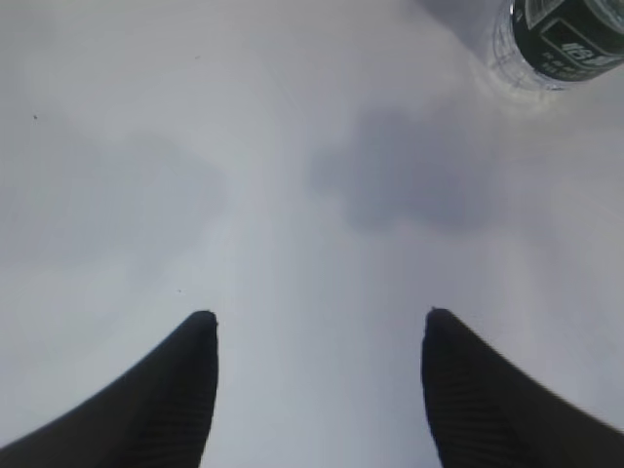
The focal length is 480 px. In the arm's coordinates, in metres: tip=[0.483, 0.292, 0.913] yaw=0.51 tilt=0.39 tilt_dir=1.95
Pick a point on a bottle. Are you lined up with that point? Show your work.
Bottle: at (553, 44)
Where the gripper would land: (303, 281)
Gap right in the picture ≈ 0.107 m
Gap up in the picture ≈ 0.111 m
Picture right, in the arm's axes = (cos(yaw), sin(yaw)) = (cos(0.51), sin(0.51)) = (0.873, 0.488)
Picture up, in the arm's axes = (-sin(yaw), cos(yaw)) = (-0.488, 0.873)
Move = gap right · picture right + gap up · picture up = 0.107 · (0.873, 0.488) + 0.111 · (-0.488, 0.873) = (0.039, 0.149) m
Target = tip + move = (0.483, 0.292) + (0.039, 0.149) = (0.522, 0.441) m
Distance to move = √(0.039² + 0.149²) = 0.154 m
Lined up (within 0.02 m)? 0.154 ≥ 0.02, so no
